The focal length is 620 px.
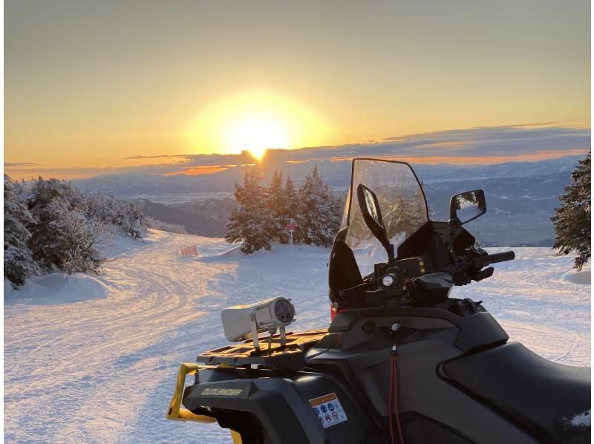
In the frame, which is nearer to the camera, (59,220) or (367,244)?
(367,244)

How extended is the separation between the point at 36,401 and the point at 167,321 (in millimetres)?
5392

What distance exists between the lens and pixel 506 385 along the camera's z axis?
2.79 meters

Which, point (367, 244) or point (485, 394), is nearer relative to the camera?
point (485, 394)

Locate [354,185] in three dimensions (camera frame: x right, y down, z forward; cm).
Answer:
(33, -21, 355)

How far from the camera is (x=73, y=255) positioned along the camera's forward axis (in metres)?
22.4

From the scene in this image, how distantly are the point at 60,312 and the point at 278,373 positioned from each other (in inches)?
507

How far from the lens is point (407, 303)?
3.09 metres

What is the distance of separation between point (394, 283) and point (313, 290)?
13882mm

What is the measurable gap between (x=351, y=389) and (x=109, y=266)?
26.6 meters

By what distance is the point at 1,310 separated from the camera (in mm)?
6012

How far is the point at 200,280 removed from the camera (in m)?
20.9

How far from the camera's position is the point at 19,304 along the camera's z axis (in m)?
16.3

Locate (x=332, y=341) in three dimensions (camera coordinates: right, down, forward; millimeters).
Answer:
(186, 627, 3262)

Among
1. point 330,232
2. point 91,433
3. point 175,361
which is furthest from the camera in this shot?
point 330,232

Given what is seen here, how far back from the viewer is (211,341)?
10.1m

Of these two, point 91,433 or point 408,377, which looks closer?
point 408,377

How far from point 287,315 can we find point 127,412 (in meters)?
3.84

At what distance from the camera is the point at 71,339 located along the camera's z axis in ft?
36.3

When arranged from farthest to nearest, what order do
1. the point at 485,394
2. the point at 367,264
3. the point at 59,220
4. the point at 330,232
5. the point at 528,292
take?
the point at 330,232 > the point at 59,220 > the point at 528,292 > the point at 367,264 > the point at 485,394

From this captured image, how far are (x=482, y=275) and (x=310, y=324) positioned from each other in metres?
7.90

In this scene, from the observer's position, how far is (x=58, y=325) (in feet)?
42.0

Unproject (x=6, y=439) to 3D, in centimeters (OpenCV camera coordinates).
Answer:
(-277, 207, 590)
